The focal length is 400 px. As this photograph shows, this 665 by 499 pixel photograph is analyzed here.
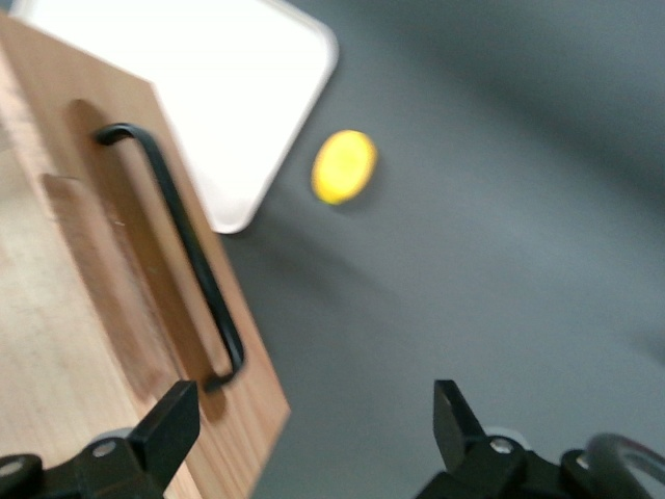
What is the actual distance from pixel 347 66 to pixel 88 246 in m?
0.362

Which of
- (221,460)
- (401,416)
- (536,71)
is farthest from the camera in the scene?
(401,416)

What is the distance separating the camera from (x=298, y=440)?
21.50 inches

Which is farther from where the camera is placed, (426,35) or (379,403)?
(379,403)

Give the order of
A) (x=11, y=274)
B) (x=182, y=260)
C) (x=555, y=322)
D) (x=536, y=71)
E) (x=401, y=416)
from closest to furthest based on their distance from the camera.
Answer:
(x=182, y=260)
(x=11, y=274)
(x=536, y=71)
(x=555, y=322)
(x=401, y=416)

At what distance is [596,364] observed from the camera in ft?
1.543

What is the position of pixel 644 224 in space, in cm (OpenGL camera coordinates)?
(33.9, 2.9, -43.7)

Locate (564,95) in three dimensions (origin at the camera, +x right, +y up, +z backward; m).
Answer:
(0.245, 0.167, -0.428)

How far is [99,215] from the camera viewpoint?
0.200 meters

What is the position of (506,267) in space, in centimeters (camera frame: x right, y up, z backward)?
(19.8, -2.1, -46.7)

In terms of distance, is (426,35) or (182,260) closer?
(182,260)

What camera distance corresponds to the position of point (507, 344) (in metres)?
0.482

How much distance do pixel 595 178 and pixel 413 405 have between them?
0.345m

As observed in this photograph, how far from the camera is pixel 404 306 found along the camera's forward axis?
49.3 cm

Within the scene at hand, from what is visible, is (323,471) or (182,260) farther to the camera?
(323,471)

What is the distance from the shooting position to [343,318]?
507mm

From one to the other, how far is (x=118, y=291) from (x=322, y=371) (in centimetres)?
36.5

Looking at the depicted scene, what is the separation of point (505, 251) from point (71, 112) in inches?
16.86

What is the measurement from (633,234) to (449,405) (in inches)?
17.47

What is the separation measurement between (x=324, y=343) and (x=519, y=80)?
0.382m

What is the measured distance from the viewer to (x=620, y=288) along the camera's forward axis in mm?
452

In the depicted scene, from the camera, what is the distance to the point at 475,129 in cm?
44.7

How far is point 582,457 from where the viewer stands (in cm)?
9.0
